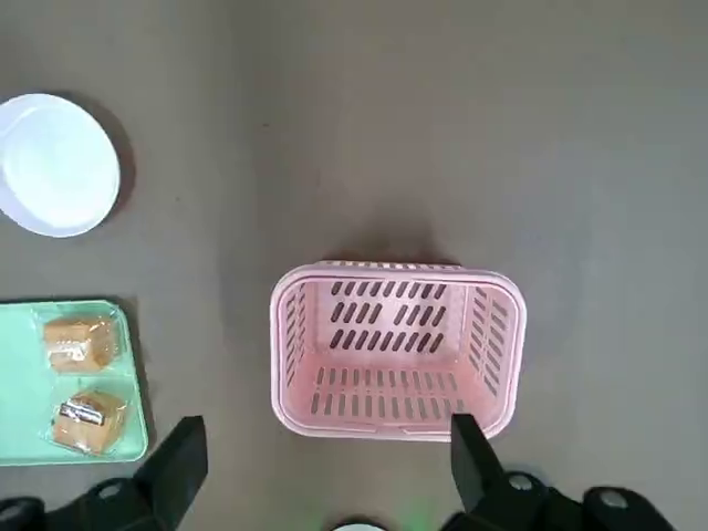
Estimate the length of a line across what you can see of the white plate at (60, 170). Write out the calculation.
Actual size ≈ 18.4 cm
Opposite edges: (59, 97), (59, 237)
Size in the image = 237 − 97 = 140 px
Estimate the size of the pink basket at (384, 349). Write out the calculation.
Actual size ≈ 27.5 cm
Opposite edges: (271, 346), (520, 356)
Size in the image = √((520 − 271)² + (356 − 346)²) = 249 px
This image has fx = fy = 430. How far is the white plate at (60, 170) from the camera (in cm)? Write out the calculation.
Depth = focal length × actual size / size in the image = 430 × 18.4 / 140 = 56.5 cm
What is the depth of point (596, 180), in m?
0.565
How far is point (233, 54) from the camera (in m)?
0.541
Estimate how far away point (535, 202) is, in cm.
57.5
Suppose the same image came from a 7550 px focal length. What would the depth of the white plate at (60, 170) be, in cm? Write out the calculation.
Depth = focal length × actual size / size in the image = 7550 × 18.4 / 140 = 992.3 cm
